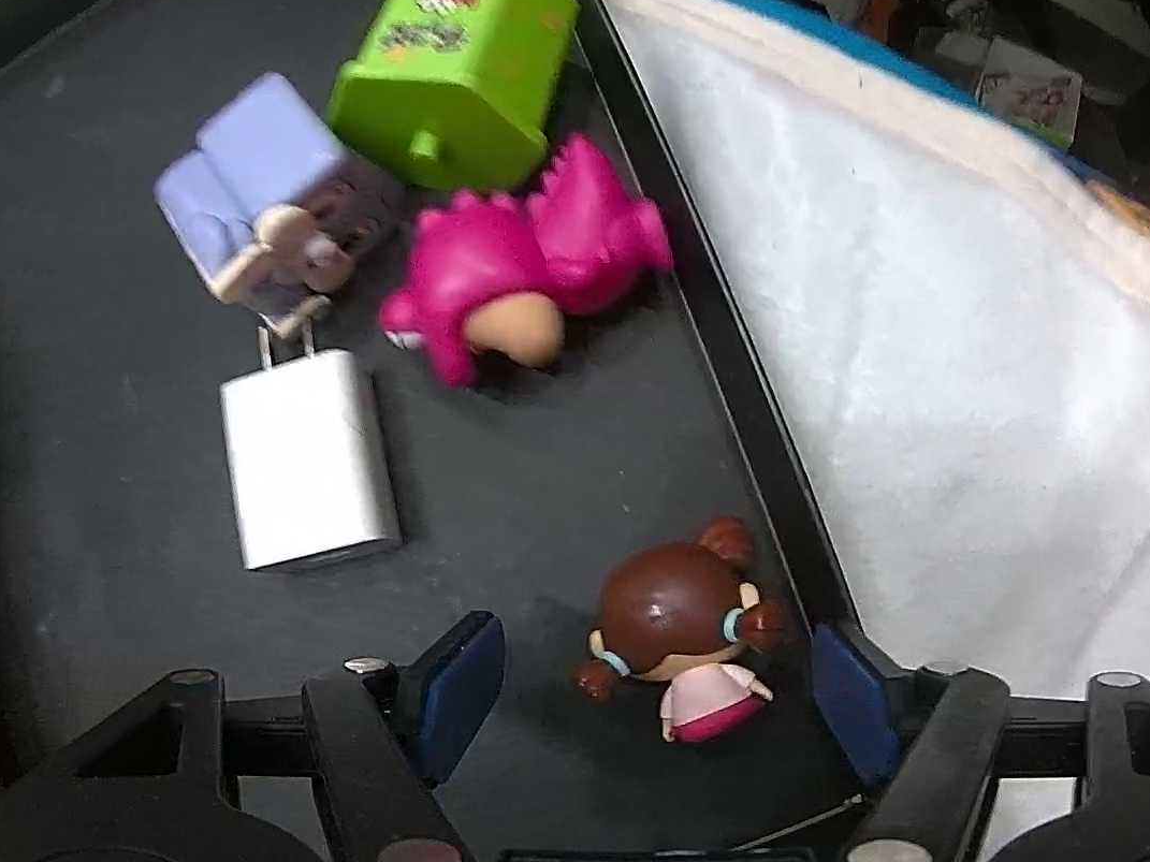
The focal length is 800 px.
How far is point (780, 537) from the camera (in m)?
0.18
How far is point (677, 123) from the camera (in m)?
0.20
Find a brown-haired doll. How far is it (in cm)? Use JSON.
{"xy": [678, 608], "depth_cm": 15.8}
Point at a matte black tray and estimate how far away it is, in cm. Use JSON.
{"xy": [3, 172], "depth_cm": 20.7}
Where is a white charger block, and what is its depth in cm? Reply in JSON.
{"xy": [308, 471], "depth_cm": 16.9}
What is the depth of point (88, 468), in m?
0.19
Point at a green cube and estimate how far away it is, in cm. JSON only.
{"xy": [446, 93], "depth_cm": 15.7}
